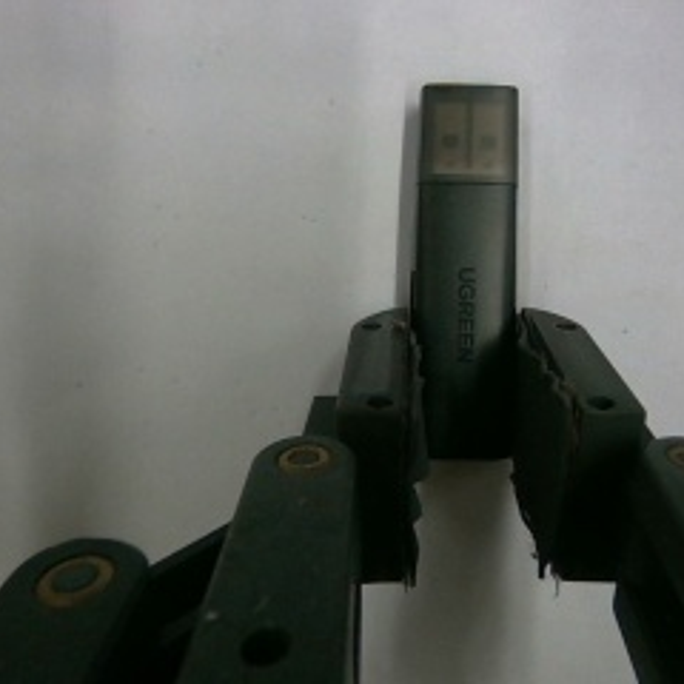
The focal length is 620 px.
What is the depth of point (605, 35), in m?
0.108
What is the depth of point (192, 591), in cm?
6.3
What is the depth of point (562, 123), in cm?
10.9
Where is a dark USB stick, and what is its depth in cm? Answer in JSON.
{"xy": [468, 112], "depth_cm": 8.9}
